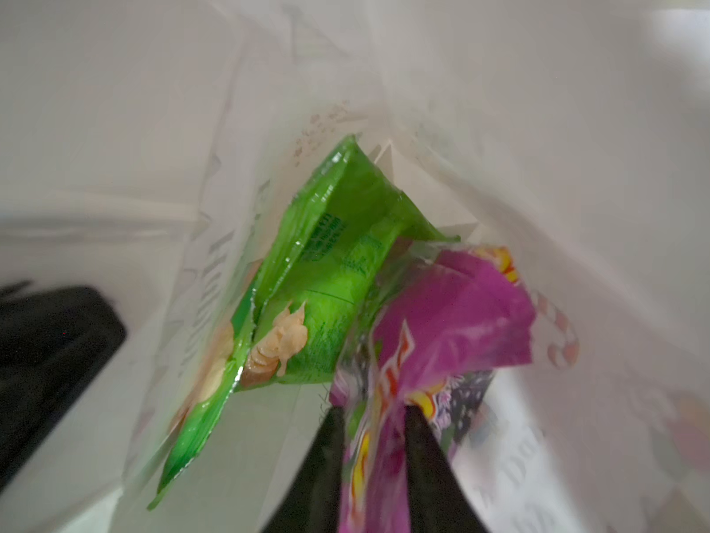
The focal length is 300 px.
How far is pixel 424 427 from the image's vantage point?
81 mm

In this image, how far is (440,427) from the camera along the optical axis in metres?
0.161

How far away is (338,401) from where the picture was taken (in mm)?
129

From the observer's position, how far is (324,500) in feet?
0.215

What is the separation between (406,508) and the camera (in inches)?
3.11

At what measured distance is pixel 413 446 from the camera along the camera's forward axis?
76mm

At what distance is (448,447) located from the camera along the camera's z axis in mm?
171

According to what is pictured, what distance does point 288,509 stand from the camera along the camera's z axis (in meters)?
0.061
